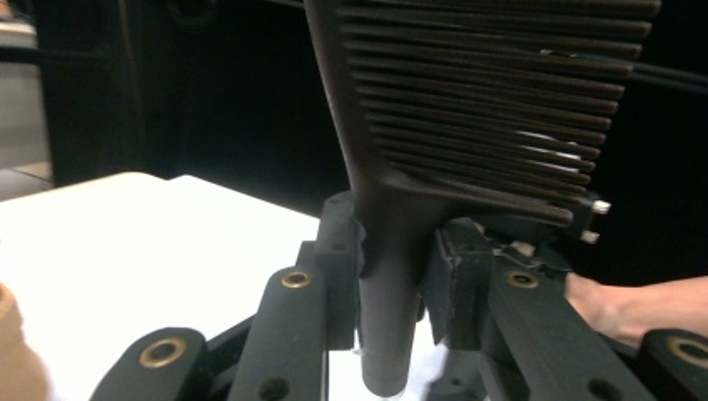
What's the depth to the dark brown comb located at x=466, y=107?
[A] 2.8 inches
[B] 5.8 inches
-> A
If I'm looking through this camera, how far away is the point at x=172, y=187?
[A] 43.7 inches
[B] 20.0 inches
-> B
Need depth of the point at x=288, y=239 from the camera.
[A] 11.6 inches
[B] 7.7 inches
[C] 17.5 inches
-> C
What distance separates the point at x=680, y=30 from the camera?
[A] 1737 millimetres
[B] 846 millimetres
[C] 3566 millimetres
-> B
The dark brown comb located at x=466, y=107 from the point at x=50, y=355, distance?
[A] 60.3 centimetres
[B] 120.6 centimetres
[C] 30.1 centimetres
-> C
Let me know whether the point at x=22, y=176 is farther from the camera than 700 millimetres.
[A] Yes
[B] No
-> A
